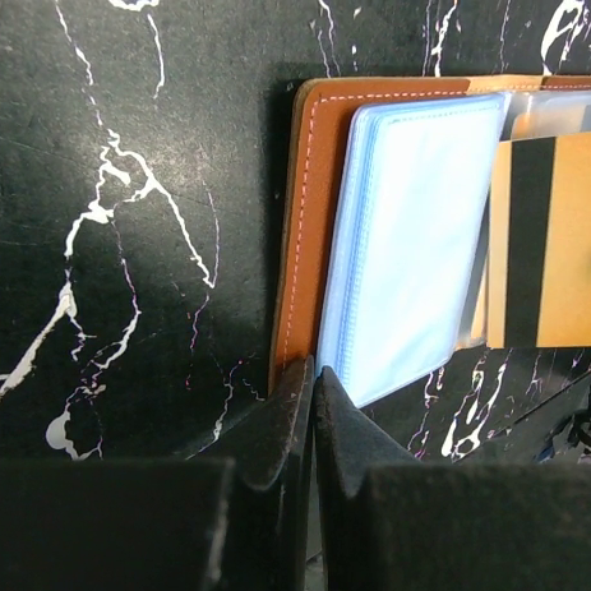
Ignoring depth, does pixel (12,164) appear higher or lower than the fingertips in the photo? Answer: In the photo, pixel (12,164) appears higher than the fingertips.
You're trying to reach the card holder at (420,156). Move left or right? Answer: I'm going with right.
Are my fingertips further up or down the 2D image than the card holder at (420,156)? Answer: In the 2D image, the fingertips appear further down.
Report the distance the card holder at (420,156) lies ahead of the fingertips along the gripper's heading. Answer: Approx. 2.9 centimetres.
